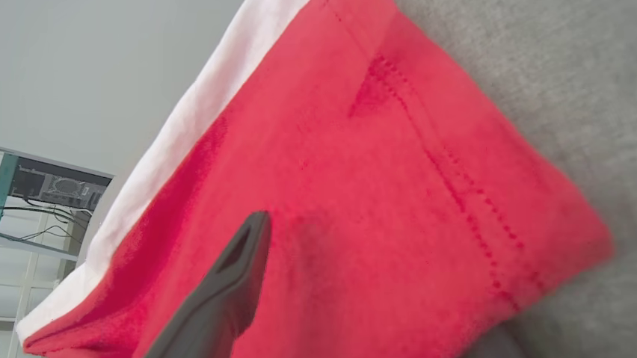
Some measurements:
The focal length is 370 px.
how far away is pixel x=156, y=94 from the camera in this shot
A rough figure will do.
75 centimetres
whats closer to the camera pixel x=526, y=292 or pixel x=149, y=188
Pixel x=526, y=292
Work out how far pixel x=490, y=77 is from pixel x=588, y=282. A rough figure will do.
5 centimetres
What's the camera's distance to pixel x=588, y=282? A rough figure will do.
6 centimetres
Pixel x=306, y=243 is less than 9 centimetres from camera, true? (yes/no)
No
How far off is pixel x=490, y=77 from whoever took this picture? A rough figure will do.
9 centimetres
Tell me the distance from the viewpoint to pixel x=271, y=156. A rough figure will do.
14 centimetres
